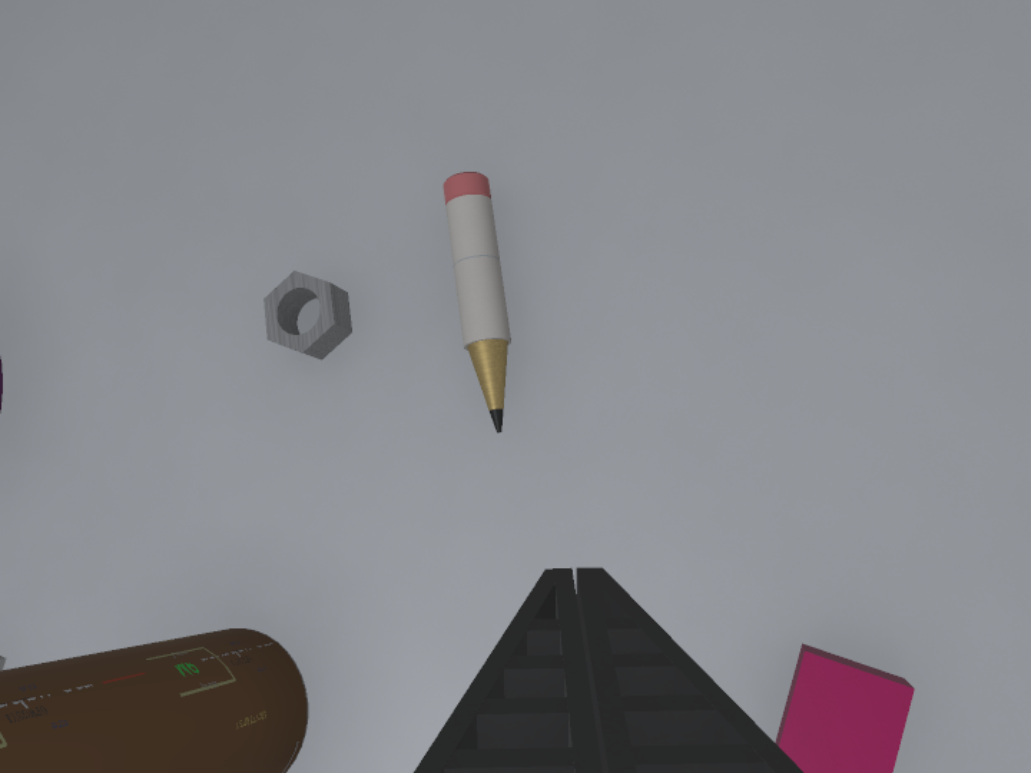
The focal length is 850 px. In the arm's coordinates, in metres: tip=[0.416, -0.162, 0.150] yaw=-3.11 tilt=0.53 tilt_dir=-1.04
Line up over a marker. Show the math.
Marker: pixel (478, 284)
Where the gripper would land: (647, 564)
Gap right in the image ≈ -0.047 m
Gap up in the image ≈ 0.089 m
Image right, in the arm's axes = (cos(yaw), sin(yaw)) = (cos(-3.11), sin(-3.11)) = (-1.000, -0.032)
Image up, in the arm's axes = (-sin(yaw), cos(yaw)) = (0.032, -1.000)
Move = gap right × image right + gap up × image up = -0.047 × (-1.000, -0.032) + 0.089 × (0.032, -1.000) = (0.050, -0.087) m
Goal = tip + move = (0.416, -0.162) + (0.050, -0.087) = (0.466, -0.249) m
Length of the move = √(0.050² + (-0.087)²) = 0.100 m
Already lined up (within 0.02 m)? 0.100 ≥ 0.02, so no
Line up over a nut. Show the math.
Nut: pixel (291, 307)
Where the gripper would land: (647, 564)
Gap right in the image ≈ -0.120 m
Gap up in the image ≈ 0.091 m
Image right, in the arm's axes = (cos(yaw), sin(yaw)) = (cos(-3.11), sin(-3.11)) = (-1.000, -0.032)
Image up, in the arm's axes = (-sin(yaw), cos(yaw)) = (0.032, -1.000)
Move = gap right × image right + gap up × image up = -0.120 × (-1.000, -0.032) + 0.091 × (0.032, -1.000) = (0.123, -0.087) m
Goal = tip + move = (0.416, -0.162) + (0.123, -0.087) = (0.539, -0.249) m
Length of the move = √(0.123² + (-0.087)²) = 0.151 m
Already lined up (within 0.02 m)? 0.151 ≥ 0.02, so no
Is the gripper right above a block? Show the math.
Block: pixel (842, 715)
Where the gripper would land: (647, 564)
Gap right in the image ≈ 0.051 m
Gap up in the image ≈ -0.039 m
Image right, in the arm's axes = (cos(yaw), sin(yaw)) = (cos(-3.11), sin(-3.11)) = (-1.000, -0.032)
Image up, in the arm's axes = (-sin(yaw), cos(yaw)) = (0.032, -1.000)
Move = gap right × image right + gap up × image up = 0.051 × (-1.000, -0.032) + (-0.039) × (0.032, -1.000) = (-0.052, 0.037) m
Goal = tip + move = (0.416, -0.162) + (-0.052, 0.037) = (0.364, -0.125) m
Length of the move = √((-0.052)² + 0.037²) = 0.064 m
Lined up (within 0.02 m)? 0.064 ≥ 0.02, so no
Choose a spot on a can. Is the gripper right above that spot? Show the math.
Can: pixel (158, 709)
Where the gripper would land: (647, 564)
Gap right in the image ≈ -0.116 m
Gap up in the image ≈ -0.031 m
Image right, in the arm's axes = (cos(yaw), sin(yaw)) = (cos(-3.11), sin(-3.11)) = (-1.000, -0.032)
Image up, in the arm's axes = (-sin(yaw), cos(yaw)) = (0.032, -1.000)
Move = gap right × image right + gap up × image up = -0.116 × (-1.000, -0.032) + (-0.031) × (0.032, -1.000) = (0.115, 0.035) m
Goal = tip + move = (0.416, -0.162) + (0.115, 0.035) = (0.531, -0.127) m
Length of the move = √(0.115² + 0.035²) = 0.120 m
Lined up (within 0.02 m)? 0.120 ≥ 0.02, so no
